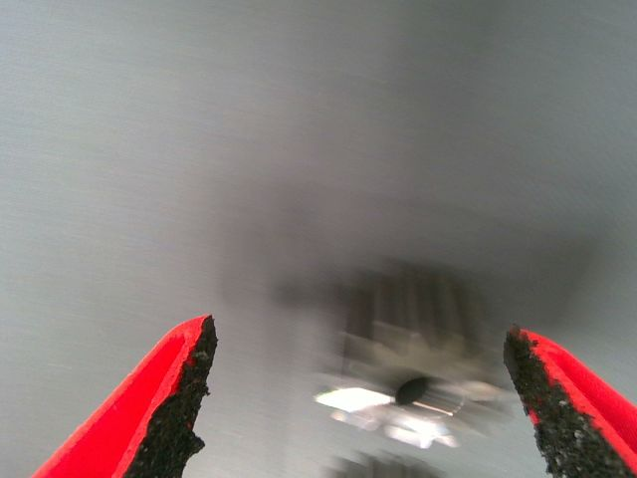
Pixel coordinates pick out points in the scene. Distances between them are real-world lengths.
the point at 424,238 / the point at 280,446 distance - 11.3 cm
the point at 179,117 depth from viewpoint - 8.9 cm
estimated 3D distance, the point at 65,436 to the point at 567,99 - 22.6 cm
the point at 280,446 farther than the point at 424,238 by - 6.0 cm
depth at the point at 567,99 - 7.9 cm
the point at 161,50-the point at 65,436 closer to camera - the point at 161,50
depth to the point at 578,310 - 10.7 cm
